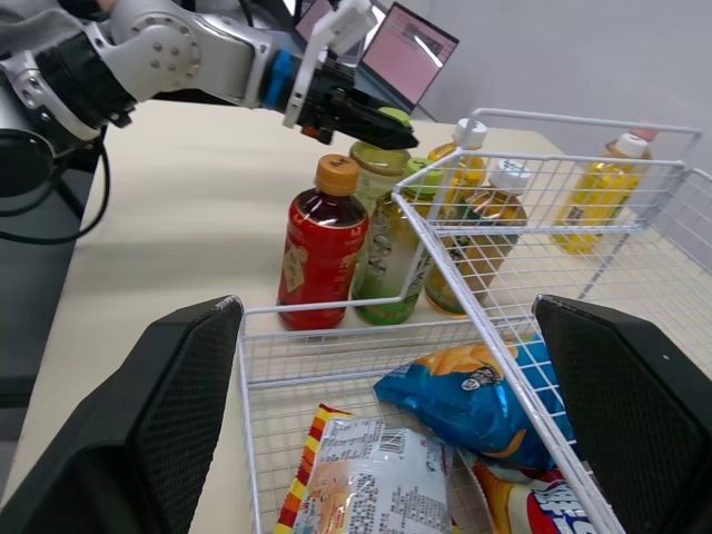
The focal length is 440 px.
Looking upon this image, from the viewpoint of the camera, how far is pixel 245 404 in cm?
26.4

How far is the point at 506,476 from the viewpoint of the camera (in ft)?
0.892

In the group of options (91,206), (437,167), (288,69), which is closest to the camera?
(437,167)

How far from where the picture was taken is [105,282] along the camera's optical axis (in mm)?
393

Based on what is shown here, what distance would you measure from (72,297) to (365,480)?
0.297 meters

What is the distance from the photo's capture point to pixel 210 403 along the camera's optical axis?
80 mm

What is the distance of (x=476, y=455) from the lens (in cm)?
29.1

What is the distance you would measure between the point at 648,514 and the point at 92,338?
15.31 inches

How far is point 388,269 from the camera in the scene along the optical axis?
37.2 centimetres

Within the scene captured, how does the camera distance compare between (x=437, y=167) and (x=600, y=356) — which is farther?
(x=437, y=167)

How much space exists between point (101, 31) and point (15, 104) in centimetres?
7.5

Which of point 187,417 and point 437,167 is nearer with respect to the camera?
point 187,417

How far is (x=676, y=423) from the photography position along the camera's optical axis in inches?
2.37

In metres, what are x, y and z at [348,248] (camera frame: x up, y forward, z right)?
(0.015, 0.329, -0.008)

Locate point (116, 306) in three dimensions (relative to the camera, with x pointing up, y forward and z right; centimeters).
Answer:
(-3.3, 37.8, -21.3)

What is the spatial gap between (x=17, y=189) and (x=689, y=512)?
395 millimetres

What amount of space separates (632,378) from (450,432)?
9.28 inches

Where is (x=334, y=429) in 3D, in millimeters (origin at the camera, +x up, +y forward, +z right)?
(-107, 287, -17)

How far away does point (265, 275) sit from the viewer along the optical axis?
0.438 meters

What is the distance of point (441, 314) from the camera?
0.448m

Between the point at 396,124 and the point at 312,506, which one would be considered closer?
the point at 312,506

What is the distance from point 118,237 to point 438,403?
35.0cm

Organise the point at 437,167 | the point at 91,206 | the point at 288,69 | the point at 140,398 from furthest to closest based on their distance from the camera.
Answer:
1. the point at 91,206
2. the point at 288,69
3. the point at 437,167
4. the point at 140,398
